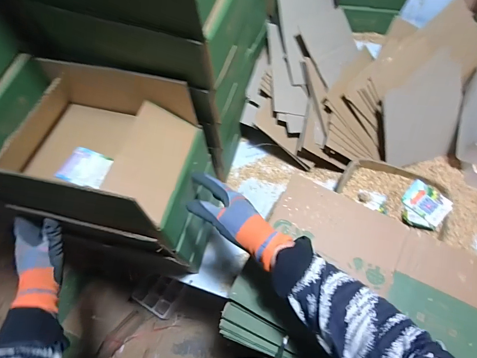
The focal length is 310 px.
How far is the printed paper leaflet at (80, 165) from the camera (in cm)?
47.9
